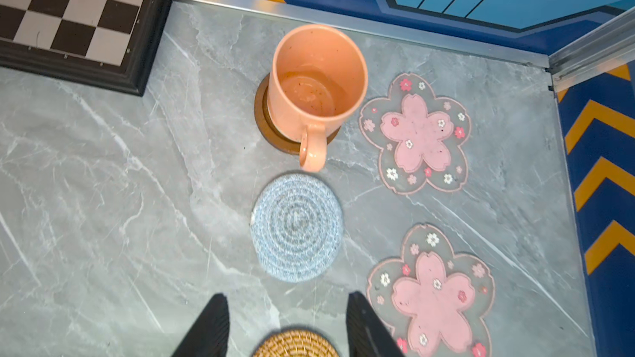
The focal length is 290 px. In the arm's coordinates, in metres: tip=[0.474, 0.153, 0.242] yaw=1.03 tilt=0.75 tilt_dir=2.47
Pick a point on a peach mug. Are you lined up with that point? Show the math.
Peach mug: at (318, 78)
Spot straight below the gripper: (259, 254)
Error right in the image ≈ 0.065 m
Error up in the image ≈ 0.183 m
Image right, in the arm's axes = (cos(yaw), sin(yaw)) = (cos(1.03), sin(1.03)) = (0.515, 0.857)
Image up, in the arm's axes = (-sin(yaw), cos(yaw)) = (-0.857, 0.515)
Move = error right × image right + error up × image up = 0.065 × (0.515, 0.857) + 0.183 × (-0.857, 0.515) = (-0.123, 0.150) m
Goal = tip + move = (0.474, 0.153) + (-0.123, 0.150) = (0.351, 0.303) m
Length of the move = √((-0.123)² + 0.150²) = 0.194 m
Lined up (within 0.02 m)? 0.194 ≥ 0.02, so no
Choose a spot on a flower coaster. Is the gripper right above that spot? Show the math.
Flower coaster: at (415, 123)
Spot straight below the gripper: (259, 254)
Error right in the image ≈ 0.200 m
Error up in the image ≈ 0.147 m
Image right, in the arm's axes = (cos(yaw), sin(yaw)) = (cos(1.03), sin(1.03)) = (0.515, 0.857)
Image up, in the arm's axes = (-sin(yaw), cos(yaw)) = (-0.857, 0.515)
Move = error right × image right + error up × image up = 0.200 × (0.515, 0.857) + 0.147 × (-0.857, 0.515) = (-0.023, 0.247) m
Goal = tip + move = (0.474, 0.153) + (-0.023, 0.247) = (0.451, 0.400) m
Length of the move = √((-0.023)² + 0.247²) = 0.248 m
Lined up (within 0.02 m)? 0.248 ≥ 0.02, so no
